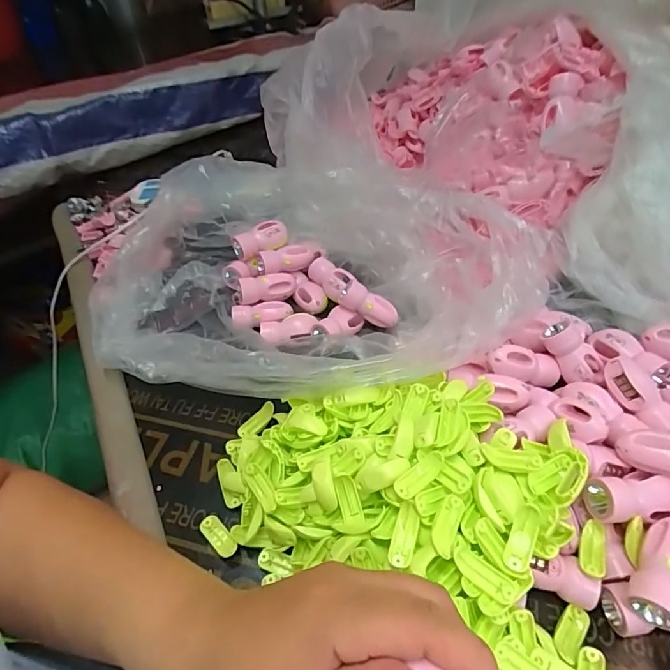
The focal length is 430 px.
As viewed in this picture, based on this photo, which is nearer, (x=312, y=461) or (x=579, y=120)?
(x=312, y=461)

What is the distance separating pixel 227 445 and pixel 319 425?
0.095m

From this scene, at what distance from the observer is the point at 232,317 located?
1.605 feet

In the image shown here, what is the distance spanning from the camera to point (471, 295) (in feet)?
1.352

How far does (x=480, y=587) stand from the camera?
0.277m

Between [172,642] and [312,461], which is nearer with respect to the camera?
[172,642]

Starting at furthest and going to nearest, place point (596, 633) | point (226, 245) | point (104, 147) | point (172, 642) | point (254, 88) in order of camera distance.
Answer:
point (254, 88) → point (104, 147) → point (226, 245) → point (596, 633) → point (172, 642)

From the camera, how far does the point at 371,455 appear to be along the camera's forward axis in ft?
1.077

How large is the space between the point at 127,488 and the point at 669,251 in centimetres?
55.6

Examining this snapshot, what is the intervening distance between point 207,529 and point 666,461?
1.125ft

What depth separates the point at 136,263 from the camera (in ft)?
1.609

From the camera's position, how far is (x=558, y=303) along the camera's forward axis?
0.484 m

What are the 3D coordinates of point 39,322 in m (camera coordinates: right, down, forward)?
(-0.765, -0.032, 1.123)

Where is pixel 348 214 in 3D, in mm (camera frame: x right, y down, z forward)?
(15, -140, 506)

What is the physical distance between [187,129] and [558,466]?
31.89 inches

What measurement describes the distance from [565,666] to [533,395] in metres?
0.184

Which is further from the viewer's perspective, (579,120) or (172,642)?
(579,120)

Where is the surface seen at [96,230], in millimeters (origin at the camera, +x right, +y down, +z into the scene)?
(-349, -152, 634)

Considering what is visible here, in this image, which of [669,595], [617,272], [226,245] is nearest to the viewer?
[669,595]

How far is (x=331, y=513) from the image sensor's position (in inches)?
13.01

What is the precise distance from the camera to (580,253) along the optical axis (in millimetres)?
459

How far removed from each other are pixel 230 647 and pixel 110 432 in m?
0.302

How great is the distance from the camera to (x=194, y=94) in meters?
0.776
